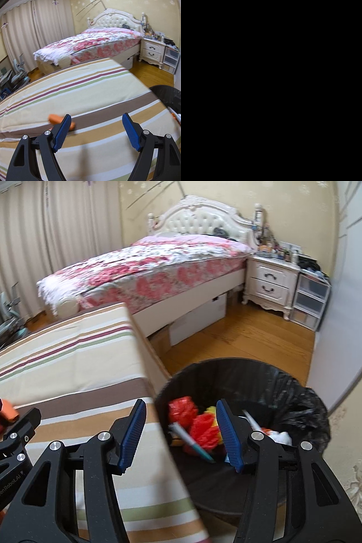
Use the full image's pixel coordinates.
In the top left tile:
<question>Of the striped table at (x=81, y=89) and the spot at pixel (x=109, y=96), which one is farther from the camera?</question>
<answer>Looks like the striped table at (x=81, y=89).</answer>
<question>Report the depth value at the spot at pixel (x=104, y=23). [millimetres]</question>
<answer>Roughly 1882 millimetres.</answer>
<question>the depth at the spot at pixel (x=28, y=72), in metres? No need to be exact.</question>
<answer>About 2.24 metres from the camera.</answer>
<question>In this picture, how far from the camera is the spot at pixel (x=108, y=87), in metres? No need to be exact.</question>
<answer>Around 0.22 metres.</answer>
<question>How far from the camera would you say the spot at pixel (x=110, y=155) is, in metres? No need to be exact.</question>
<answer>Its depth is about 0.10 metres.</answer>
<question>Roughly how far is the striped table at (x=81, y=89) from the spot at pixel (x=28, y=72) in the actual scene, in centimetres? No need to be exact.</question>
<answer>Looks like 292 centimetres.</answer>
